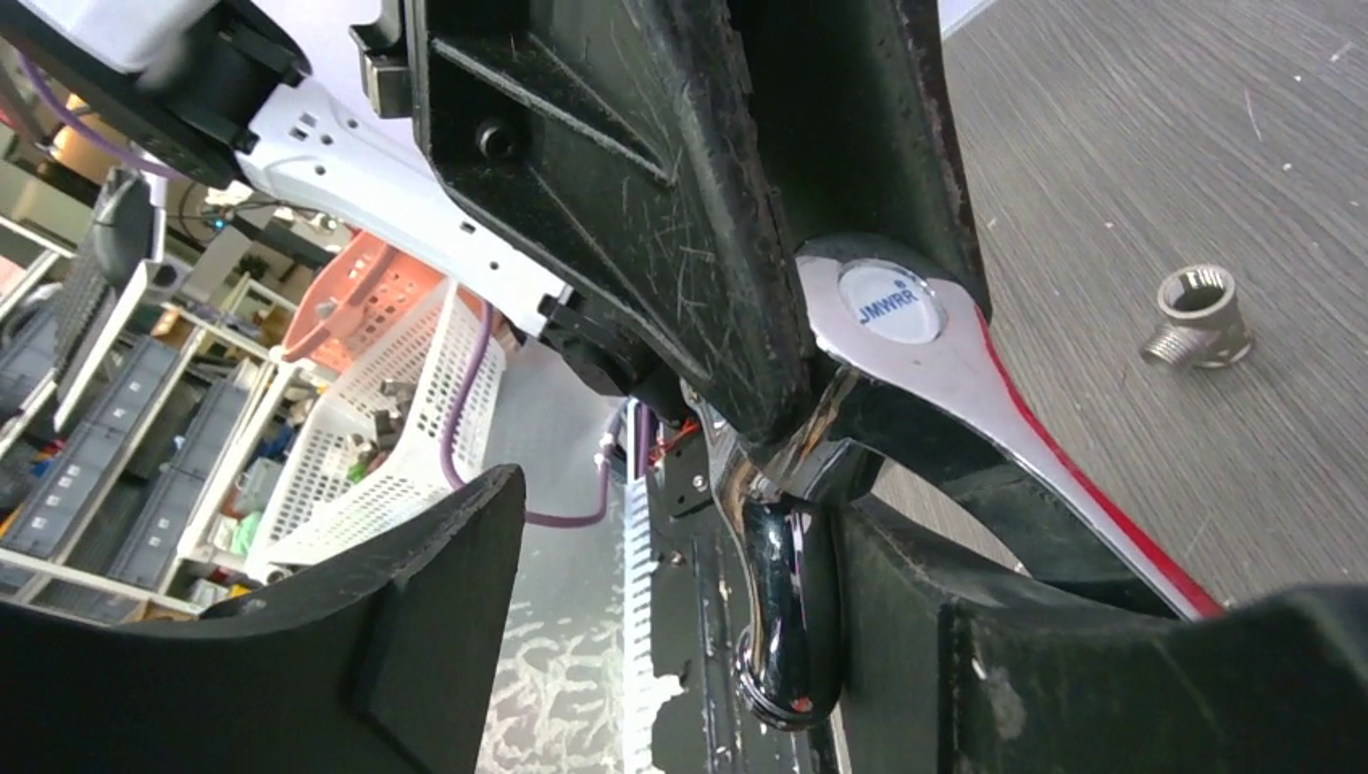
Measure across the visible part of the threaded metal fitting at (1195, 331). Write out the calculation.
Actual size ≈ 4.2 cm
Edge pixels: (1189, 267), (1199, 367)
Apparent size = √((1199 − 1189)² + (367 − 267)²) = 100 px
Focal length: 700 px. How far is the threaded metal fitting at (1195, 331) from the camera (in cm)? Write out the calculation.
Distance = focal length × actual size ÷ apparent size = 700 × 4.2 ÷ 100 = 29.4 cm
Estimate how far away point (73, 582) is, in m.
2.95
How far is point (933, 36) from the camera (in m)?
0.10
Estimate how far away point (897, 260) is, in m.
0.10
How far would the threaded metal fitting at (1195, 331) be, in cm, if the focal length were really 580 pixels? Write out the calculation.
Distance = focal length × actual size ÷ apparent size = 580 × 4.2 ÷ 100 = 24.4 cm
